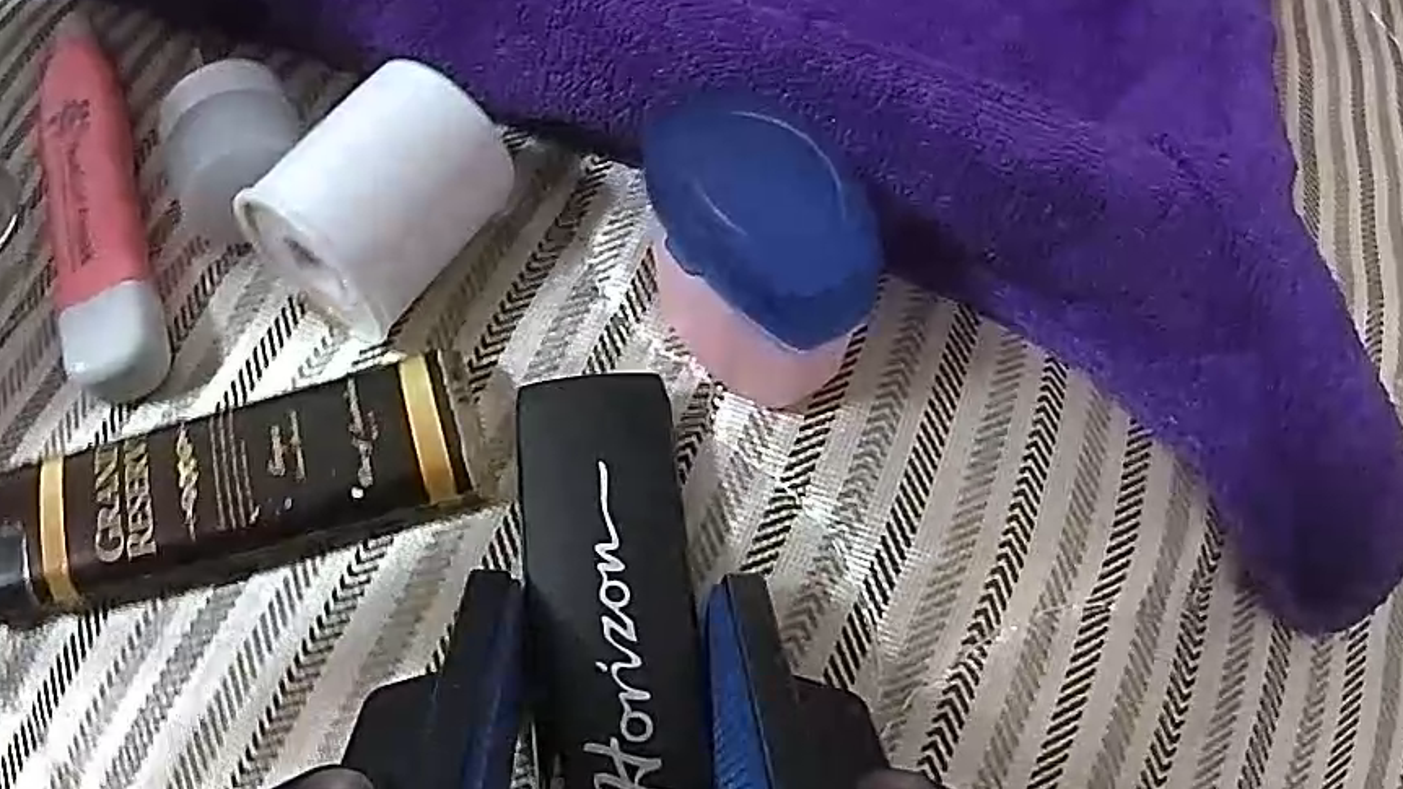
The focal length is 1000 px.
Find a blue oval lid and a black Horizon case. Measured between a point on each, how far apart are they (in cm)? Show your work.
Blue oval lid: at (767, 238), depth ≈ 11.5 cm
Black Horizon case: at (620, 677), depth ≈ 11.2 cm
Offset in the image plane ≈ 5.4 cm
Depth offset = 11.5 − 11.2 = 0.3 cm
Distance = √(offset in the image plane² + depth offset²) = √(5.4² + 0.3²) = 5.4 cm
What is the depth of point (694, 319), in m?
0.135
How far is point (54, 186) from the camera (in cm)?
15.0
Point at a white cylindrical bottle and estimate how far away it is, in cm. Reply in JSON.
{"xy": [376, 197], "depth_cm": 13.0}
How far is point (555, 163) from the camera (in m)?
0.163
